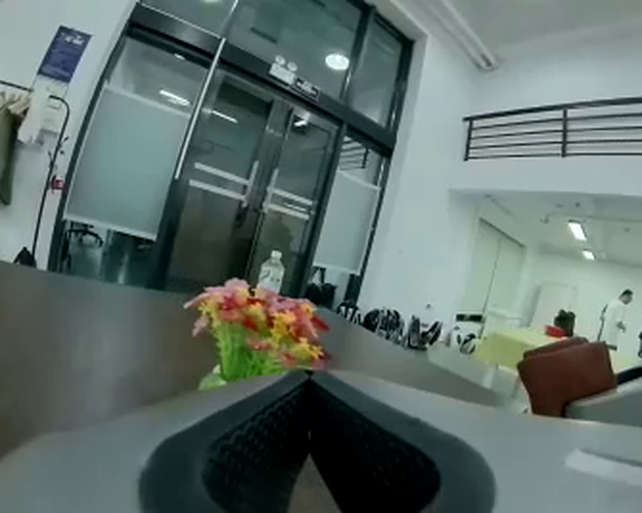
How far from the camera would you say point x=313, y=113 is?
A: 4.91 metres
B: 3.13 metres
B: 3.13 metres
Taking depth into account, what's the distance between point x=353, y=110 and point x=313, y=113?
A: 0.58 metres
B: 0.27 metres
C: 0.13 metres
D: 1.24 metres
A: 0.58 metres
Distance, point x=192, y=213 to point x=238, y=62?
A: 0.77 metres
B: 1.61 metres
B: 1.61 metres
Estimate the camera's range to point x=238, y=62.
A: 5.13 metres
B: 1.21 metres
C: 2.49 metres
C: 2.49 metres
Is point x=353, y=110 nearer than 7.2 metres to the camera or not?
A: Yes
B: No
A: Yes
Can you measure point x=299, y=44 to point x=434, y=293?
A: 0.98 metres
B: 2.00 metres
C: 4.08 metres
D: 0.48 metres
C: 4.08 metres
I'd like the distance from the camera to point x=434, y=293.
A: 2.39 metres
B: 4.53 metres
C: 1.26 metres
B: 4.53 metres
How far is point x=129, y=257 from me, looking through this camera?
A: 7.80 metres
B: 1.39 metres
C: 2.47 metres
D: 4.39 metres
C: 2.47 metres
